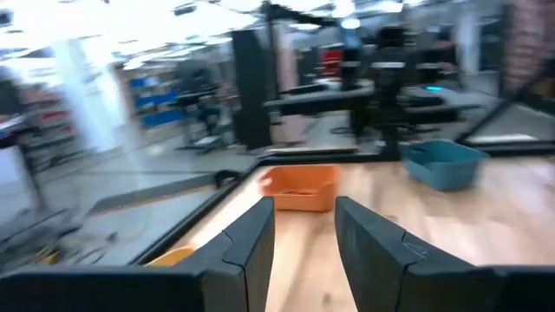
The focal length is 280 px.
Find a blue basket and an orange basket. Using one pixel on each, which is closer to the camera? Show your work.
Blue basket: at (453, 172), depth ~ 50.4 cm
Orange basket: at (301, 185), depth ~ 61.1 cm
Compare the depths: 50.4 < 61.1
Closer to the camera: blue basket
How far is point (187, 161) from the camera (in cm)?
443.1
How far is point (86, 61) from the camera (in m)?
4.470
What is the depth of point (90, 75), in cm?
456.1
